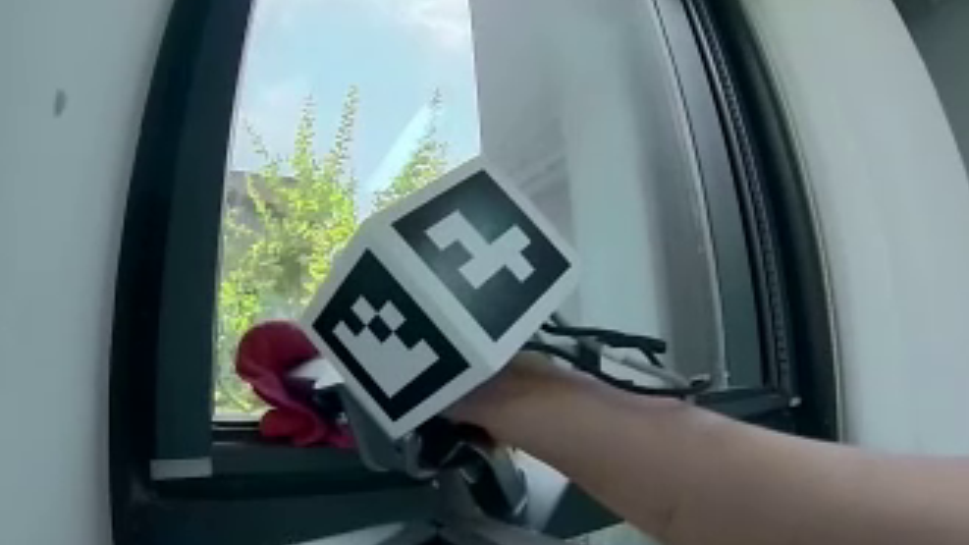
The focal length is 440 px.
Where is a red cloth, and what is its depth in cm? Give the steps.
Location: (275, 349)
Opposite edges: (261, 326), (311, 446)
Size in the image = √((311 − 261)² + (446 − 326)²) = 130 px
Actual size ≈ 8.1 cm
Distance from the camera = focal length × actual size / size in the image = 440 × 8.1 / 130 = 27.4 cm
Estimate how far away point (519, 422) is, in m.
0.17
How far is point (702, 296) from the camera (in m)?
0.62
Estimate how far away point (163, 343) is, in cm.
21.3
